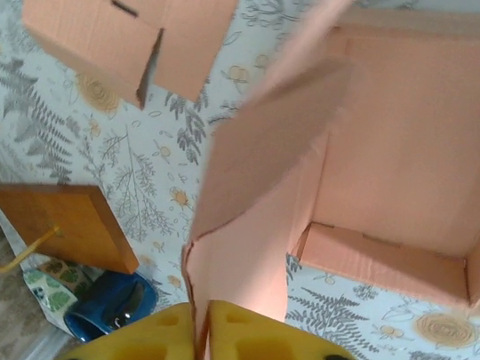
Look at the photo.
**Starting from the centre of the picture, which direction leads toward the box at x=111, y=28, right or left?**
Left.

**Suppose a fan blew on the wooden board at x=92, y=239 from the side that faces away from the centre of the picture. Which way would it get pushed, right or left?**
Right.

